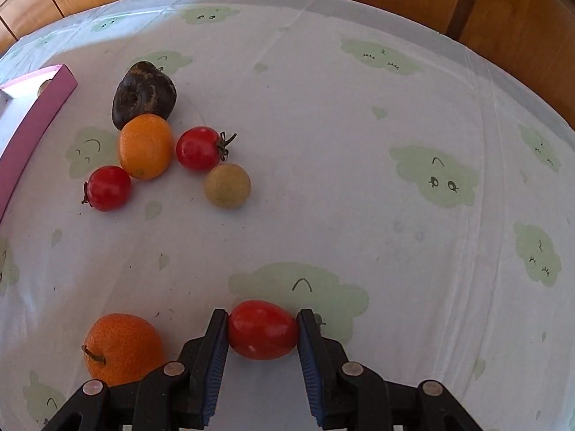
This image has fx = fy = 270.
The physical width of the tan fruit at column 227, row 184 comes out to 0.9 inches.
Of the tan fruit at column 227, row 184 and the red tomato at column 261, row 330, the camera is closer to the red tomato.
